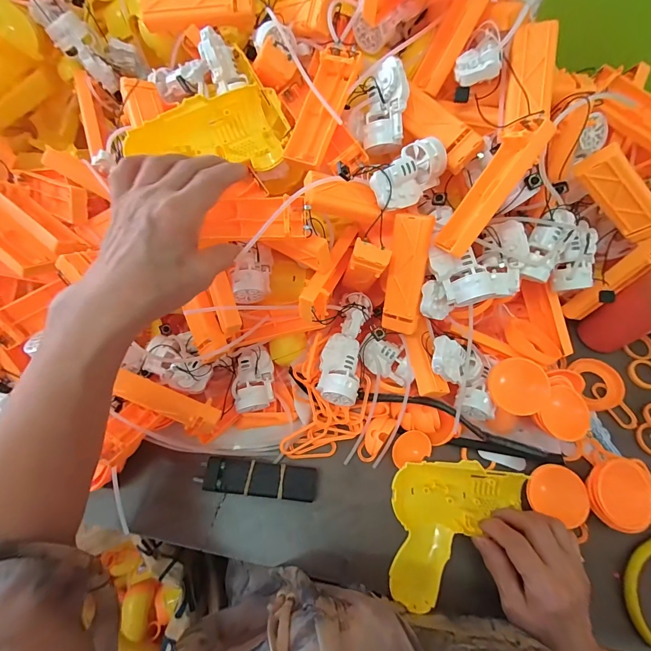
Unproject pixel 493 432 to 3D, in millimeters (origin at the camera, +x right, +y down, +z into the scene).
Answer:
(181, 115, 373)

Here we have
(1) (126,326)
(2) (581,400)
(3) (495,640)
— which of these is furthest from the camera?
(2) (581,400)

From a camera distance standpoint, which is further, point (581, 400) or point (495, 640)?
point (581, 400)

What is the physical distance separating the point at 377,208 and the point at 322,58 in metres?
0.14

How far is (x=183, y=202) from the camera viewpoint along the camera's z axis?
0.705 ft

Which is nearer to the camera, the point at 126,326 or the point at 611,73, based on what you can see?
the point at 126,326

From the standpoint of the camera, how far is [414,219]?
0.29 meters

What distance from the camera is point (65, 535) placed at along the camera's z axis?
252mm

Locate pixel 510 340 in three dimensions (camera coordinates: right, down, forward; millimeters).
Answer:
(200, 16, 373)

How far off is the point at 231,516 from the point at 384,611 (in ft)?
0.58

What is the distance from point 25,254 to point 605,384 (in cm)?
60.4

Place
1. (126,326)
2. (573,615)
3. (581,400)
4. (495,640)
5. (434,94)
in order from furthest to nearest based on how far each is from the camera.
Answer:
(581,400) → (434,94) → (573,615) → (495,640) → (126,326)

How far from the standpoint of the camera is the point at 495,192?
10.56 inches

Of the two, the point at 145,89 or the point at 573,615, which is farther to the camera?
the point at 145,89

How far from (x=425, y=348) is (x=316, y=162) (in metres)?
0.20

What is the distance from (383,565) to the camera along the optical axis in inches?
12.93

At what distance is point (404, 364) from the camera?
35.9cm

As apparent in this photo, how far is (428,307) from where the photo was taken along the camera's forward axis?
31.9cm

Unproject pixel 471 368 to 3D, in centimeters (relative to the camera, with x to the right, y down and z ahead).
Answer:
(14.7, 4.4, 34.9)

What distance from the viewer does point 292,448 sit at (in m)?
0.37

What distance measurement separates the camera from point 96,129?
38.8 cm

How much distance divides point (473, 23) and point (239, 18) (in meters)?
0.22

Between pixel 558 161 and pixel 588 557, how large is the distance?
0.37m
